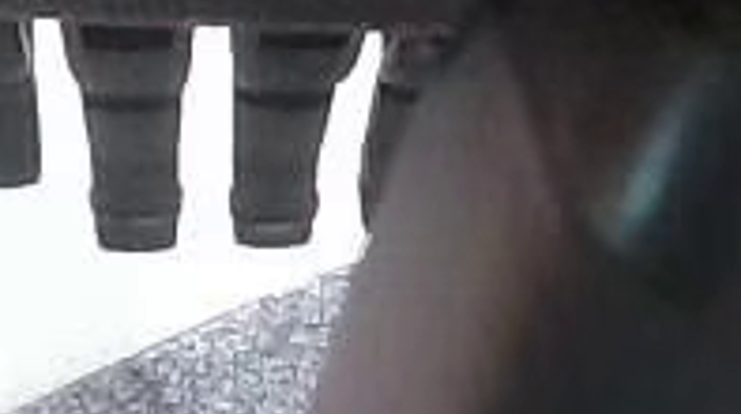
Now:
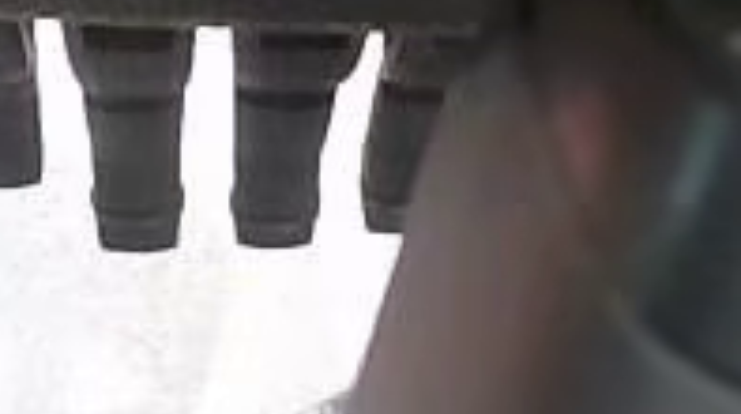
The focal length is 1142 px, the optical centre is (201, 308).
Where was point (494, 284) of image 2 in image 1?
on the gripper
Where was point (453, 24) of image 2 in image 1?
on the gripper
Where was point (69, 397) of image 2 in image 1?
[65, 232]
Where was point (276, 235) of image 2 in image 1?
on the gripper
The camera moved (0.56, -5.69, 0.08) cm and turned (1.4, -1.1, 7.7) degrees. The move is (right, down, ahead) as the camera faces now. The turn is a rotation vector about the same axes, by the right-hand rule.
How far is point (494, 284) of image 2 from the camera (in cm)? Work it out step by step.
Same point in image 1: it moves with the camera, so can't triangulate
Depth by eye ~ 6.9 cm
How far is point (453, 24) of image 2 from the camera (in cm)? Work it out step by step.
Same point in image 1: it moves with the camera, so can't triangulate
Depth by eye ~ 8.2 cm
